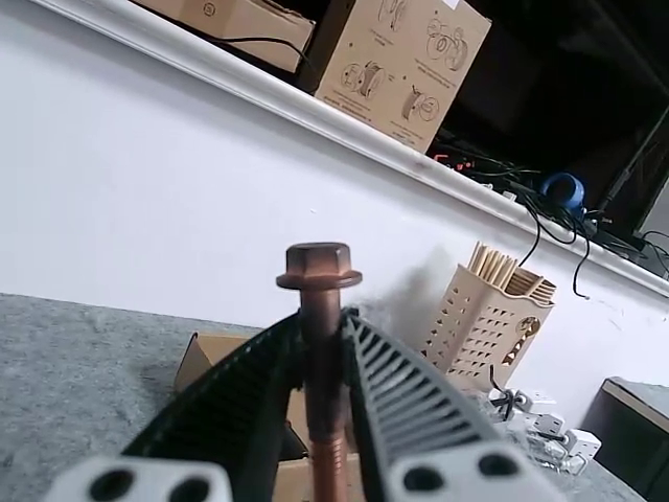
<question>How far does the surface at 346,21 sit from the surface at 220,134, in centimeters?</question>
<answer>22.1 centimeters</answer>
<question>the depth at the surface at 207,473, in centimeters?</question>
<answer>7.7 centimeters</answer>
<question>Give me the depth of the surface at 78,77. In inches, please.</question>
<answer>17.4 inches</answer>
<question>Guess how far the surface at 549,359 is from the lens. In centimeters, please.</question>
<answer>96.3 centimeters</answer>
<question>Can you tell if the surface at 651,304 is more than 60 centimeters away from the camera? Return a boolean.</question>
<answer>true</answer>
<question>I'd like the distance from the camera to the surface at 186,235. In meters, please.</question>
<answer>0.532 meters</answer>
